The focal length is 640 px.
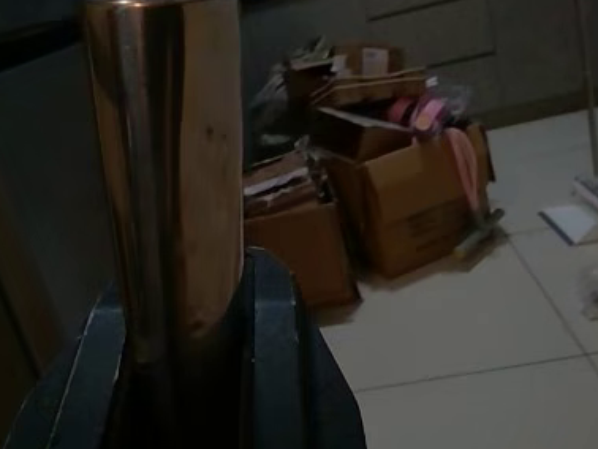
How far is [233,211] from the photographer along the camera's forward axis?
7.3cm

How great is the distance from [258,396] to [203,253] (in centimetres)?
1.6

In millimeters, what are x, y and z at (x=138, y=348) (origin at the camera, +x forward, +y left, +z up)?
(71, 18, -14)

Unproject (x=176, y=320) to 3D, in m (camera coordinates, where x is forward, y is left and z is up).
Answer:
(0.069, 0.013, -0.010)

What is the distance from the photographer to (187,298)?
0.228 feet

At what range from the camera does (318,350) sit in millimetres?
81

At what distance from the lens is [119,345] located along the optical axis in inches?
2.85

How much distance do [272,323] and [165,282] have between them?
1.4 cm

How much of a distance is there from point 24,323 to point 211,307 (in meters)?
0.659

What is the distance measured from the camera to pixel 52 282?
67.5cm

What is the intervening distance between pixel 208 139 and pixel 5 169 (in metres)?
0.632

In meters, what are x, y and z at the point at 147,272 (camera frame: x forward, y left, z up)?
(0.068, 0.016, -0.005)

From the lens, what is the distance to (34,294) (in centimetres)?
65.2

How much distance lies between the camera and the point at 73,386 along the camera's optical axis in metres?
0.069

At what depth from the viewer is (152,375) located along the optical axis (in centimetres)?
7.1

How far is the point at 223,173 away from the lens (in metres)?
0.069
